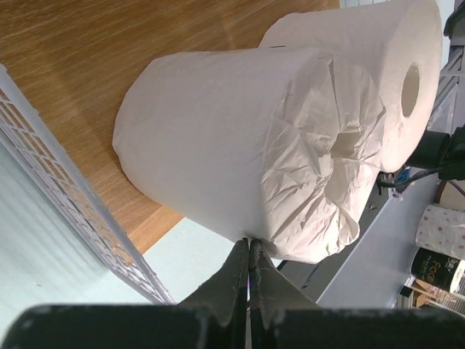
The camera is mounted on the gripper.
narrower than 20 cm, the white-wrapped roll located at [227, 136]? yes
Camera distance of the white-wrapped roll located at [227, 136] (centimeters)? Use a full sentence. The range from the camera to the white-wrapped roll located at [227, 136] is 13.2 cm.
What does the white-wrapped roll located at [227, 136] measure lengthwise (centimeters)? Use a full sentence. The maximum extent of the white-wrapped roll located at [227, 136] is roughly 14.2 cm.
